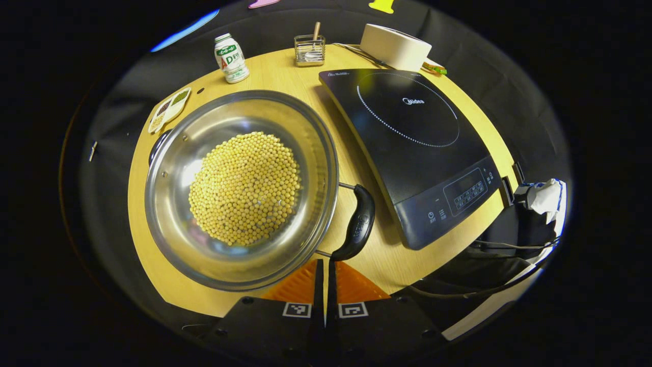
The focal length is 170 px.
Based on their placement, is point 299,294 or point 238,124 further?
point 238,124

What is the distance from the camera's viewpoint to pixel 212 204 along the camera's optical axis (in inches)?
7.84

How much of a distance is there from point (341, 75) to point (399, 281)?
402mm

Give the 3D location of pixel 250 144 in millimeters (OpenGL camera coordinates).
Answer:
(-116, 73, -226)

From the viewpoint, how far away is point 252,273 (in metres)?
0.151

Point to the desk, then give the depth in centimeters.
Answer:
[285, 84], 29.6 centimeters

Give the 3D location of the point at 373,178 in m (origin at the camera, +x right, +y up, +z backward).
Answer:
(0.070, 0.014, -0.232)

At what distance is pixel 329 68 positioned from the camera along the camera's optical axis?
1.060 ft

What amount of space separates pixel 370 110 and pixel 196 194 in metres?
0.300

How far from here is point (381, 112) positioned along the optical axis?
203 millimetres

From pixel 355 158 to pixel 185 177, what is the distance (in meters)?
0.283

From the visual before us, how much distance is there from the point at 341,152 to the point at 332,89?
120 millimetres

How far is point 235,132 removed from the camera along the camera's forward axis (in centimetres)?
22.3

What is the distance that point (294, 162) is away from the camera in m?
0.222

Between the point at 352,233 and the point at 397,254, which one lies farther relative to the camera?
the point at 397,254

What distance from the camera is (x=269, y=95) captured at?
0.184 m

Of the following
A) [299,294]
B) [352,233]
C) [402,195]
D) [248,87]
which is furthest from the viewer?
[248,87]

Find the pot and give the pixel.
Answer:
(173, 168)

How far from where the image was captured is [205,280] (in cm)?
12.1
